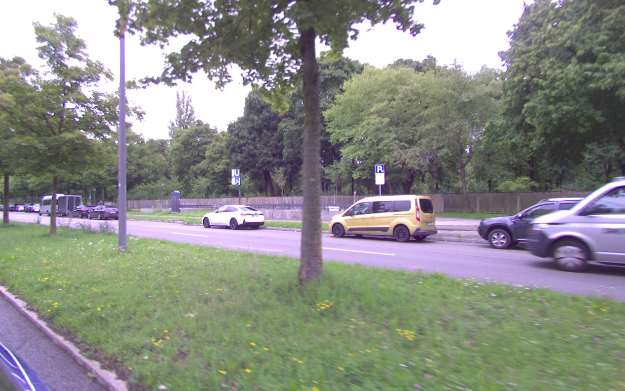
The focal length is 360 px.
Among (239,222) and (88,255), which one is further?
(239,222)

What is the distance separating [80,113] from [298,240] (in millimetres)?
9540

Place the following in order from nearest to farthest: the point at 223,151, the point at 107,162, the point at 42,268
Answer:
the point at 42,268 → the point at 107,162 → the point at 223,151

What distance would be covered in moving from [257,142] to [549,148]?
128ft

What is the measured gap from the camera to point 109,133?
12351mm

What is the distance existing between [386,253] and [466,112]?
1776 centimetres

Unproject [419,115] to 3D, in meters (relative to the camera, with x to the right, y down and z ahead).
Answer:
(9.29, -6.77, 31.21)

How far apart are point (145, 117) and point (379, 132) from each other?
21603 mm

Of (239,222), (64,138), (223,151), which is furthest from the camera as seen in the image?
(223,151)

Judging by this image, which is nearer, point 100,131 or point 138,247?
point 138,247

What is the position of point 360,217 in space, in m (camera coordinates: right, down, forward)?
(2.05, 0.90, 15.19)

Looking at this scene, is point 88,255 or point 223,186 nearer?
point 88,255

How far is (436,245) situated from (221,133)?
211 feet

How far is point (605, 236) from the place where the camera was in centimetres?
722

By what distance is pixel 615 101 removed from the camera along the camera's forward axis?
1424cm

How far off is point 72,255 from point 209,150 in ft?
182

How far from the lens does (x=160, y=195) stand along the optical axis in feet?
228

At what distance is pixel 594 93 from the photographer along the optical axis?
14.2 meters

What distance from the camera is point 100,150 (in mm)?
11922

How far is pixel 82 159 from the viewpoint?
1192cm

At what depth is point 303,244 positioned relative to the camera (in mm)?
13023

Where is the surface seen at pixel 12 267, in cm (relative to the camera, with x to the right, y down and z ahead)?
(-593, 138, 692)

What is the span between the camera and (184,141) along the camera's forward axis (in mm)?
66363
